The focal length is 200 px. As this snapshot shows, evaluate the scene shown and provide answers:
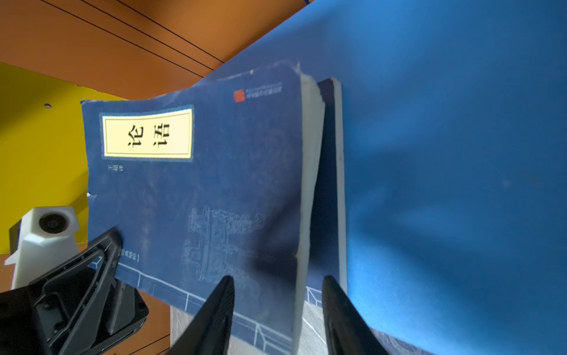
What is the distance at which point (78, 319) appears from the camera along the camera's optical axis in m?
0.142

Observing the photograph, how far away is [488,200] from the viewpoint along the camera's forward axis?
0.272ft

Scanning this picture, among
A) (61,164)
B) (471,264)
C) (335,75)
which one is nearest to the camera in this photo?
(471,264)

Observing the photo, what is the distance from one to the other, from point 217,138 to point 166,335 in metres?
0.783

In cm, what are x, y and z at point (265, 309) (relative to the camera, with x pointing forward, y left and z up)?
(10.5, 0.6, -6.8)

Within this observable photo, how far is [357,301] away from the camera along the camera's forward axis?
11.4 centimetres

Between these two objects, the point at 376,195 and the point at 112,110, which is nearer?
the point at 376,195

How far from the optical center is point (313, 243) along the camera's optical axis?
0.123 meters

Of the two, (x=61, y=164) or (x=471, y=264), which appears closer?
(x=471, y=264)

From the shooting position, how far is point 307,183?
4.06 inches

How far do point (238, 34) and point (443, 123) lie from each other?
395 mm

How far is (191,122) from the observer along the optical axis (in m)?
0.130

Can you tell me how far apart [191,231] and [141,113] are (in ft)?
0.302

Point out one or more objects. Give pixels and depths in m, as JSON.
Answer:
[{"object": "navy book", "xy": [199, 184], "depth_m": 0.129}]

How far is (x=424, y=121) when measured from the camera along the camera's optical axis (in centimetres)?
9.9

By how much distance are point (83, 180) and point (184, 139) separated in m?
0.244

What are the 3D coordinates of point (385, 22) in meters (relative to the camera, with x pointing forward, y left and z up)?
(0.114, -0.063, 0.080)

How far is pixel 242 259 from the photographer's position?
11.4 cm
